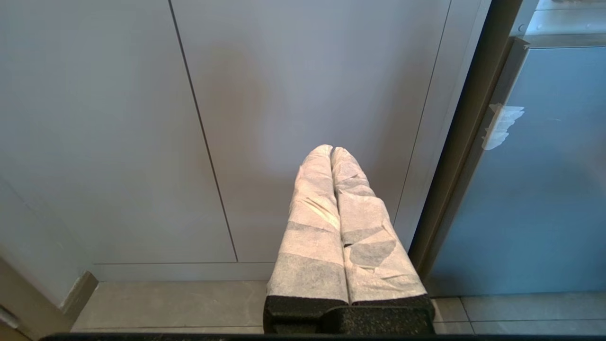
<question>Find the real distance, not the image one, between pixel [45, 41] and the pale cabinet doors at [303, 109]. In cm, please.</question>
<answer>44.6 cm</answer>
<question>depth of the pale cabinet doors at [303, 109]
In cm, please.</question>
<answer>60.8 cm</answer>
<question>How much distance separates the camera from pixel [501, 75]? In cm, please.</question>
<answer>52.1 cm</answer>
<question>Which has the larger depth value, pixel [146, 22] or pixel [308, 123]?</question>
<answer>Pixel [308, 123]</answer>
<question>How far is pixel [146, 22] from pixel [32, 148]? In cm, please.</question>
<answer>39.6 cm</answer>
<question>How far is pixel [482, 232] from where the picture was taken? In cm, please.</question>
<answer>73.1 cm</answer>
